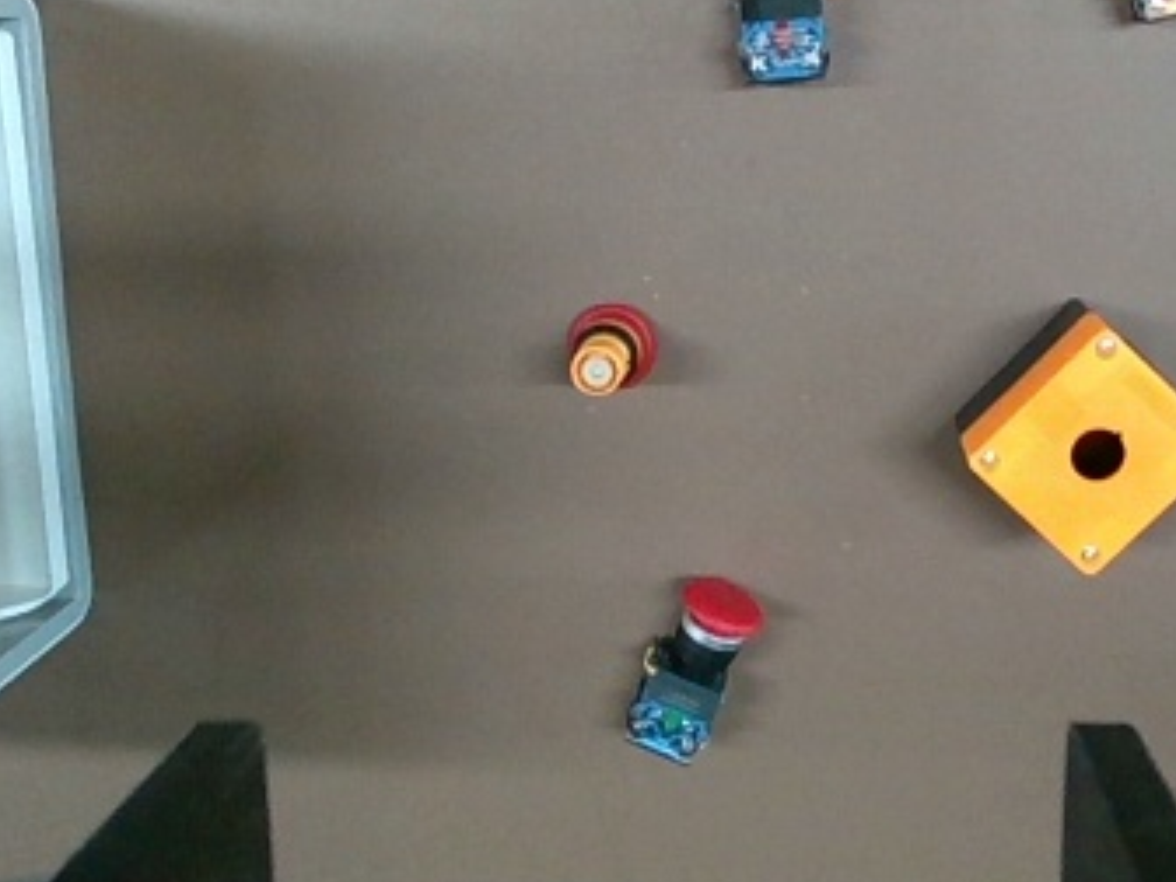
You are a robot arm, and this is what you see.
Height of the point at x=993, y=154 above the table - 0.000 meters.
